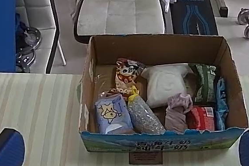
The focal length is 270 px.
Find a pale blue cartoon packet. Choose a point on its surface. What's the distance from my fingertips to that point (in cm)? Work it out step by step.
Where the fingertips would meet: at (131, 121), depth ≈ 13.1 cm
Pale blue cartoon packet: at (110, 115), depth ≈ 57.8 cm
Ahead = object depth − fingertip depth = 57.8 − 13.1 = 44.7 cm
Right of the fingertips ≈ -4.7 cm
Down from the fingertips ≈ 10.4 cm
Distance = √(ahead² + right² + down²) = √(44.7² + (-4.7)² + 10.4²) = 46.1 cm
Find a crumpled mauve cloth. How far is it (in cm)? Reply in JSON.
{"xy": [178, 112], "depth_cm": 56.2}
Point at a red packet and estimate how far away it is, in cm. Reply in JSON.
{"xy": [202, 117], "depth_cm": 57.0}
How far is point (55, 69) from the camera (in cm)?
156.9
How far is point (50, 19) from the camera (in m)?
1.20
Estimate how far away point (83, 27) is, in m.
1.24
